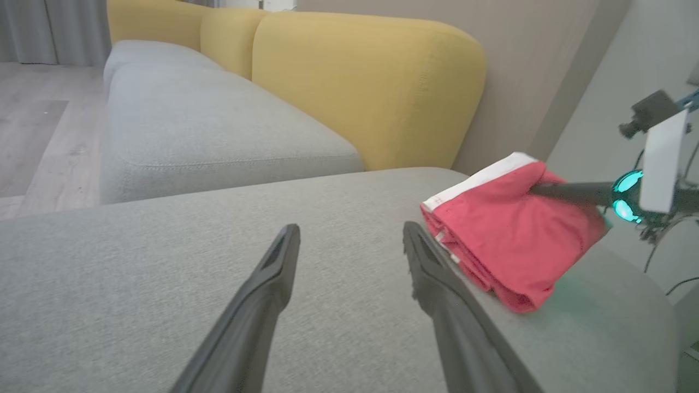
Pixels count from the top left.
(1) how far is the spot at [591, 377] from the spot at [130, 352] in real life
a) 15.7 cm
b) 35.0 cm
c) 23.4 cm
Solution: b
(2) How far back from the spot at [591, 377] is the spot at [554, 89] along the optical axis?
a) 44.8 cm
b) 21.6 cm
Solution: a
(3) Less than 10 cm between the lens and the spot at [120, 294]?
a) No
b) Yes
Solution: a
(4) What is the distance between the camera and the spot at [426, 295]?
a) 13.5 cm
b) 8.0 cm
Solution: b
